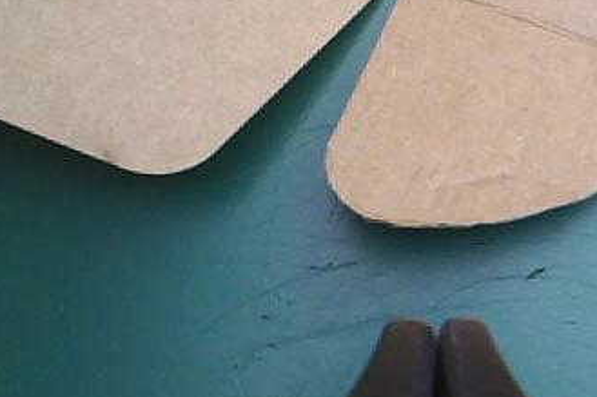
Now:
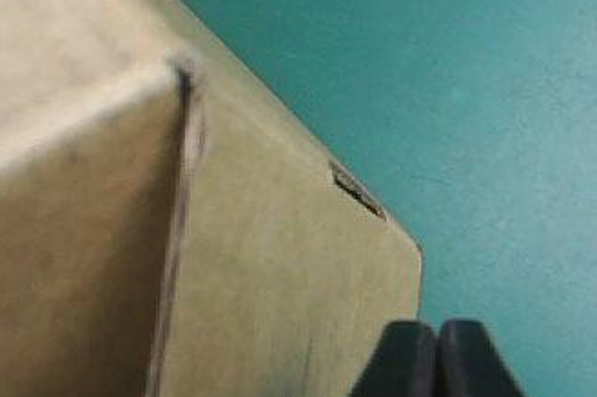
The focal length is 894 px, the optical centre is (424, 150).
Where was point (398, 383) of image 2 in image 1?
on the gripper
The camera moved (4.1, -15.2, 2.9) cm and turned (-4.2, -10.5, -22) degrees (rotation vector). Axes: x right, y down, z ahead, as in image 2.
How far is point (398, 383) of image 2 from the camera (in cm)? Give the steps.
In image 1: it moves with the camera, so can't triangulate
Depth by eye ≈ 9.9 cm
